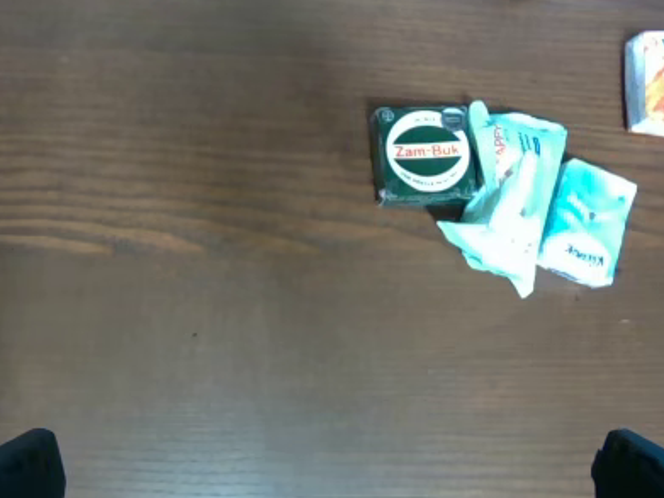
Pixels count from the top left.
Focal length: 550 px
1. Tell me the distance from the viewpoint to the spot at pixel 625,5.
[A] 43.7 cm
[B] 67.8 cm
A
2. Let me know the depth of the spot at pixel 124,311.
[A] 18.0 cm
[B] 34.8 cm
[C] 67.4 cm
[D] 130.5 cm
B
3. How far is the spot at pixel 170,439 from me, looking through this camera?
[A] 33.7 cm
[B] 56.7 cm
A
4. How far is the spot at pixel 410,354 from me, looking through this camera?
[A] 76.9 cm
[B] 36.4 cm
B
